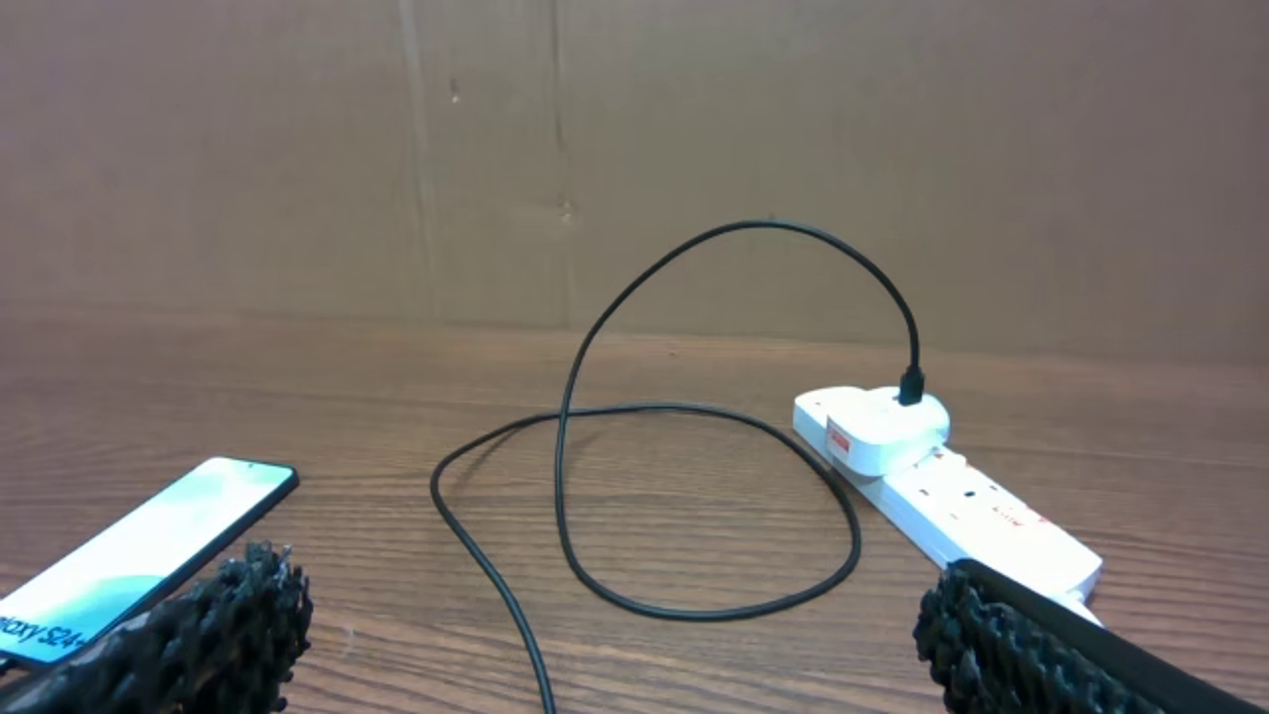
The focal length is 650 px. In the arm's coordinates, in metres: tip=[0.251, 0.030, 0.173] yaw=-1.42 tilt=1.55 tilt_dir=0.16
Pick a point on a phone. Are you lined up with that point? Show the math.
Phone: pixel (143, 556)
Spot straight below the gripper: below the picture
Error right in the picture ≈ -0.277 m
Error up in the picture ≈ 0.198 m
Picture right, in the arm's axes = (cos(yaw), sin(yaw)) = (cos(-1.42), sin(-1.42)) = (0.150, -0.989)
Picture up, in the arm's axes = (-sin(yaw), cos(yaw)) = (0.989, 0.150)
Move = error right × picture right + error up × picture up = -0.277 × (0.150, -0.989) + 0.198 × (0.989, 0.150) = (0.154, 0.304) m
Target = tip + move = (0.251, 0.030) + (0.154, 0.304) = (0.405, 0.334) m
Length of the move = √(0.154² + 0.304²) = 0.341 m
Lined up (within 0.02 m)? 0.341 ≥ 0.02, so no
